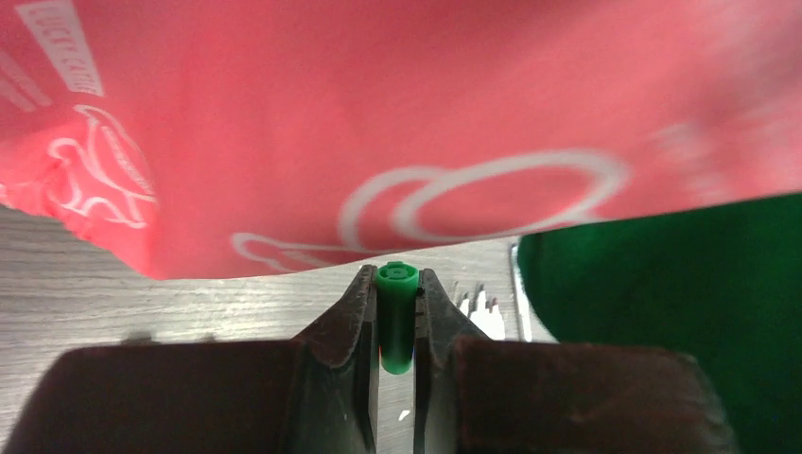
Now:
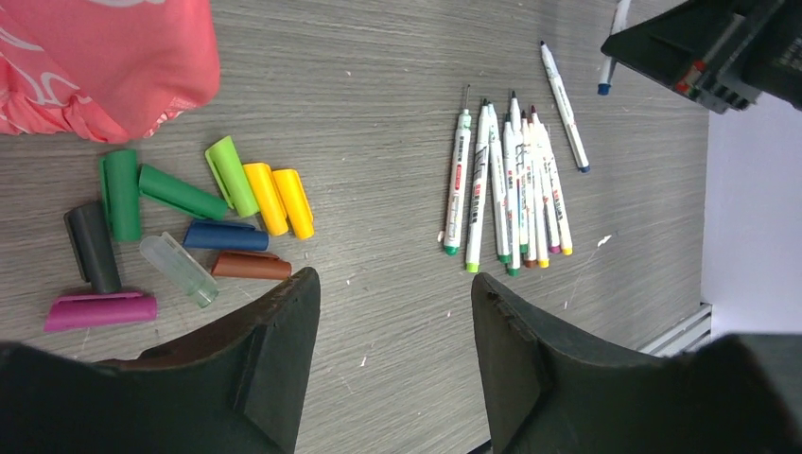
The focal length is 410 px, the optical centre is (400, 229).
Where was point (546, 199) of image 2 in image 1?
hidden
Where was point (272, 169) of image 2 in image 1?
hidden
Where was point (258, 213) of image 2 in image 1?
hidden
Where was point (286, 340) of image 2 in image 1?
on the gripper
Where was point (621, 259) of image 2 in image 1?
hidden
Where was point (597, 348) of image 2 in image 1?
on the gripper
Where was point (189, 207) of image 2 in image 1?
hidden
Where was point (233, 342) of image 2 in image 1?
on the gripper
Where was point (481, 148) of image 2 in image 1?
hidden
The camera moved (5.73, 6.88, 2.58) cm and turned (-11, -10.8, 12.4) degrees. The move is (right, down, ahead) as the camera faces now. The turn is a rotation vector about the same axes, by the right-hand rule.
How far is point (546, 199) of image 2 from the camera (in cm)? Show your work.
In image 1: hidden, so can't triangulate
Estimated depth ≈ 36.3 cm
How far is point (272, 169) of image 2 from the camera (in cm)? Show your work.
In image 1: hidden, so can't triangulate
Estimated depth ≈ 23.0 cm
